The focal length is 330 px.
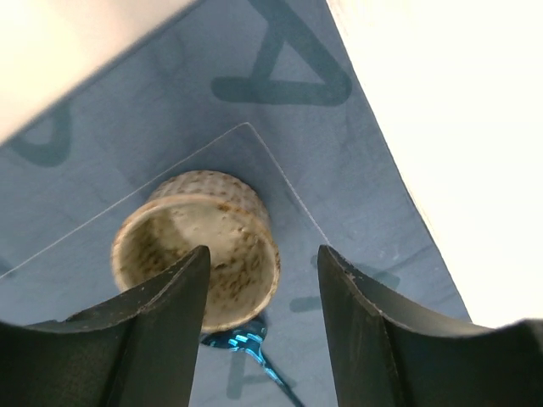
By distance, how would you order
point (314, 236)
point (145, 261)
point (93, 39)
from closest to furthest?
point (93, 39) < point (145, 261) < point (314, 236)

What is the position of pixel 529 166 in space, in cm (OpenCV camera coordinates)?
(13.4, -2.1, 17.0)

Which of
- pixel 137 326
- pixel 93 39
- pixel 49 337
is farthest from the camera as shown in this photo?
pixel 93 39

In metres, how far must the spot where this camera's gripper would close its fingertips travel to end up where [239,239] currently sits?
0.032

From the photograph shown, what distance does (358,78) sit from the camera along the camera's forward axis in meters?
0.147

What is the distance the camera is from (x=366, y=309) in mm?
81

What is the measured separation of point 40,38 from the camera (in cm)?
13.6

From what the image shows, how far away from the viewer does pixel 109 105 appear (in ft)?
0.484

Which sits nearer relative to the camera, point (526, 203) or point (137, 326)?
point (137, 326)

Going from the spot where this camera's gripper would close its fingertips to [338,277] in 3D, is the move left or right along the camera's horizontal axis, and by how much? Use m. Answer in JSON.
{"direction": "right", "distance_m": 0.026}

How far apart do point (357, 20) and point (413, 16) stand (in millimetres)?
24

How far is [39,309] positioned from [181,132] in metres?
0.145

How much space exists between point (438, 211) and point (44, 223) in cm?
21.0

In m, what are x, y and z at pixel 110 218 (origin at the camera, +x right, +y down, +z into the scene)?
(-0.084, 0.006, 0.173)

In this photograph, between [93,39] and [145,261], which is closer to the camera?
[93,39]

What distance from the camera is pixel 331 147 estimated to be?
0.527 ft

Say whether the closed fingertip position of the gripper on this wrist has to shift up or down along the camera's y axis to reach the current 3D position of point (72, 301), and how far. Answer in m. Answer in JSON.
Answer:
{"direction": "down", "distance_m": 0.037}

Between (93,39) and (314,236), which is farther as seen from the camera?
(314,236)

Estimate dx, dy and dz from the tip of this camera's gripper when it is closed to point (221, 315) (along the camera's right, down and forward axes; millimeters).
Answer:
(-21, 34, 14)

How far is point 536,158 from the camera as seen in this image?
16.8 centimetres

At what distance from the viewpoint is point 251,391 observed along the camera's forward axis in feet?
0.790

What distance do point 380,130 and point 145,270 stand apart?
0.131m

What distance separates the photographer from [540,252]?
194 millimetres

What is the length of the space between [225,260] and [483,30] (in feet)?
0.534

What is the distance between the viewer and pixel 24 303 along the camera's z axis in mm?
196

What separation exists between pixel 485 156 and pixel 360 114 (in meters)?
0.071

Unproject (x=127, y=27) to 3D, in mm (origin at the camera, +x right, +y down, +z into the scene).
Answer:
(-59, -74, 136)
